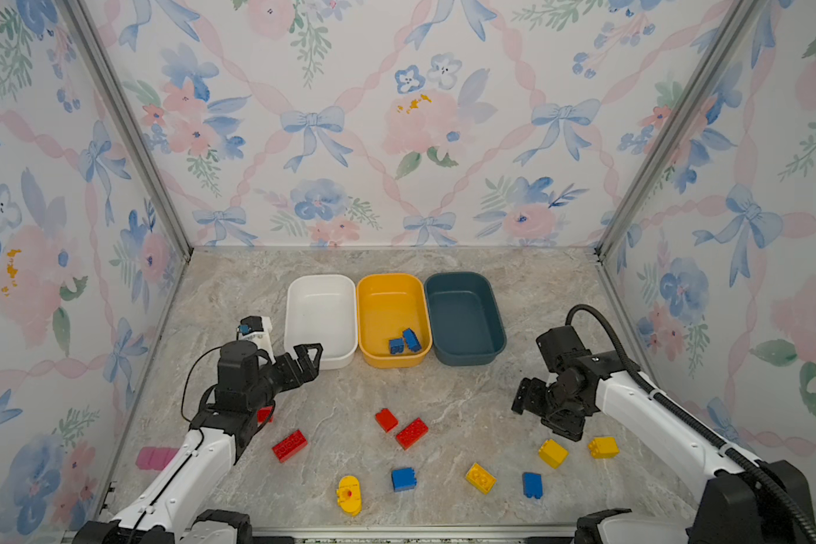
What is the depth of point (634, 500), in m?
0.828
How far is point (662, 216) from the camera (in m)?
1.033
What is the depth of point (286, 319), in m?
1.002
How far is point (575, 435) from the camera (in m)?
0.768
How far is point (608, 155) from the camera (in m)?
1.044
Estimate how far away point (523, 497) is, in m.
0.828
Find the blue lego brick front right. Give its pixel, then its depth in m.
(532, 481), 0.842 m
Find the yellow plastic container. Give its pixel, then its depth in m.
(393, 322), 1.060 m
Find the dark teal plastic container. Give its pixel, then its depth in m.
(467, 325), 1.066 m
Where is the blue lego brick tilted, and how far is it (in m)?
(412, 343), 1.002 m
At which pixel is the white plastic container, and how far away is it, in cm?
(313, 302), 114.2 cm
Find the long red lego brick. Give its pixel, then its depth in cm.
(287, 448), 86.7 cm
